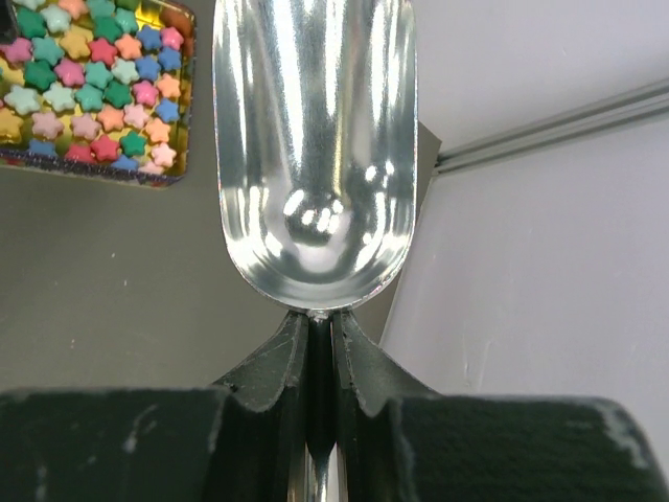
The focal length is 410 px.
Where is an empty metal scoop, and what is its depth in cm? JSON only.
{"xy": [315, 157], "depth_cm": 12.6}
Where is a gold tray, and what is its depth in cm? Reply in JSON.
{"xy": [95, 85], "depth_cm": 37.2}
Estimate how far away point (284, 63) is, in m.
0.12
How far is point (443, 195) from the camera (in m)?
0.67
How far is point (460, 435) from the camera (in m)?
0.03
